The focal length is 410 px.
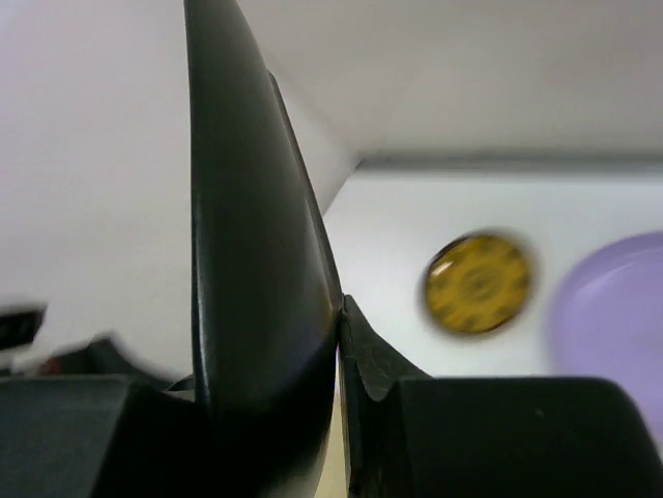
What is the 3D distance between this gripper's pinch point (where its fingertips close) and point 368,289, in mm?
530

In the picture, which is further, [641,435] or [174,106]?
[174,106]

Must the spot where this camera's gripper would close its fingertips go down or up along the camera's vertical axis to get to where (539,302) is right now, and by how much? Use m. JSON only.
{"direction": "down", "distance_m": 0.040}

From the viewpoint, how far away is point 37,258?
0.621 m

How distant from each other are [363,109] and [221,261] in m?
0.633

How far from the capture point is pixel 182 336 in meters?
0.774

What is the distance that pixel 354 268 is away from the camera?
727 mm

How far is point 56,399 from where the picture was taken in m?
0.033

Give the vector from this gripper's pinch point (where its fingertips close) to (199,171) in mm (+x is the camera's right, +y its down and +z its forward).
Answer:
(-19, -34, -75)

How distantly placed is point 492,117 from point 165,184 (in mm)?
543

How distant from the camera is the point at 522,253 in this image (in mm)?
534

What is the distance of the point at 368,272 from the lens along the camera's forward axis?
700mm

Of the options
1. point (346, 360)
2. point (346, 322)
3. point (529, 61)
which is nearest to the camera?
point (346, 360)

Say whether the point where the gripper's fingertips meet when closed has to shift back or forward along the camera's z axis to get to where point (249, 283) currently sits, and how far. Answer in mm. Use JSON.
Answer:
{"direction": "back", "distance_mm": 71}

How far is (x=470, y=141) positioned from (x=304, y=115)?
315 mm

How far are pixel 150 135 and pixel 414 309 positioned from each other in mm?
525

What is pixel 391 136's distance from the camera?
681 mm

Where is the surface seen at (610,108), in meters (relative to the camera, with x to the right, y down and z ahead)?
(0.302, -0.157, 0.442)

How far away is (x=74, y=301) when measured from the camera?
65.8 cm

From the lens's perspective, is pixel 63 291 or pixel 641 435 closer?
pixel 641 435

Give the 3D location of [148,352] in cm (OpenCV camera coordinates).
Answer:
(-33.5, 18.1, 73.8)

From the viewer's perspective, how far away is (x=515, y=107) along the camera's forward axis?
1.656 ft

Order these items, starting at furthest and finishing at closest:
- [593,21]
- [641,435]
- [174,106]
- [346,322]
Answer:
1. [174,106]
2. [593,21]
3. [346,322]
4. [641,435]

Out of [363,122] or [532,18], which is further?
[363,122]

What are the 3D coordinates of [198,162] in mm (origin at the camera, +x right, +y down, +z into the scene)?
(-25, -16, 74)

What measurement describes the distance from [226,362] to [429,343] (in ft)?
1.672

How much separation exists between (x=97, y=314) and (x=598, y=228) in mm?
751
